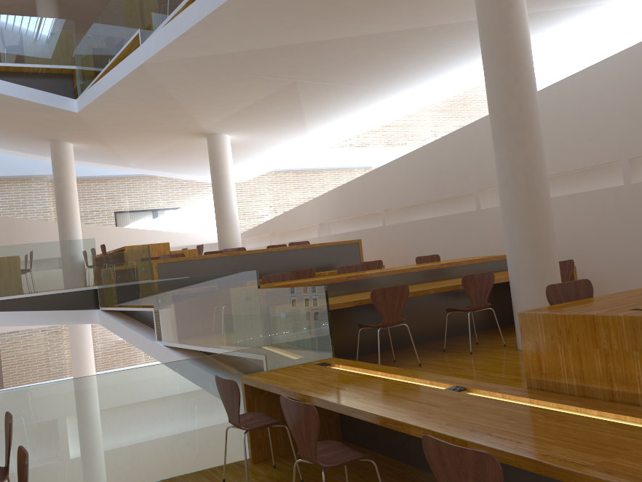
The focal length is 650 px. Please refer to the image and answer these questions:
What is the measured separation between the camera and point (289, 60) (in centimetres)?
785

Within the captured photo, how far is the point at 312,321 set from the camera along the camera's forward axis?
16.8 ft

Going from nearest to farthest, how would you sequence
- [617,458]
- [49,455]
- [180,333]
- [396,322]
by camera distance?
[617,458] → [49,455] → [396,322] → [180,333]

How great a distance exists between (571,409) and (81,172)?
1390 centimetres

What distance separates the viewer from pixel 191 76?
828 centimetres

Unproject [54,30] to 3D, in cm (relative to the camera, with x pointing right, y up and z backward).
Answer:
(-428, 338, -1030)

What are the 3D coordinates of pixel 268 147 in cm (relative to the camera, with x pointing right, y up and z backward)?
(-104, 188, -1292)

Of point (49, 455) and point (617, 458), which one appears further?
point (49, 455)

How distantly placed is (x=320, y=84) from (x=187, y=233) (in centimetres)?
785

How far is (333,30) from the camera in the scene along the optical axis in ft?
22.6

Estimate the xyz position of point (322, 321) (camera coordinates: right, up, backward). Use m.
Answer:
(0.01, -0.62, -4.99)

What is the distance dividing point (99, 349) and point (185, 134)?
19.3 feet

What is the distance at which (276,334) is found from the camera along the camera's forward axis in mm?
5623

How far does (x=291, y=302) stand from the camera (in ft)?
17.6

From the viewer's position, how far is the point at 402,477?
12.7 ft

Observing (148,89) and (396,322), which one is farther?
(148,89)

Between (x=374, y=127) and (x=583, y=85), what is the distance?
4177mm

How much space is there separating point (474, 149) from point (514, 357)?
3938 mm

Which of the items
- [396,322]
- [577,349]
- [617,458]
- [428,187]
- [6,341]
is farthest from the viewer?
[6,341]

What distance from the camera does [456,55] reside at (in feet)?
26.2

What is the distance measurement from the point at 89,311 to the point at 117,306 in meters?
0.83

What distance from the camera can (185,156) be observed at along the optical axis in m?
13.8

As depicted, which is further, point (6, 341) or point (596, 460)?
point (6, 341)
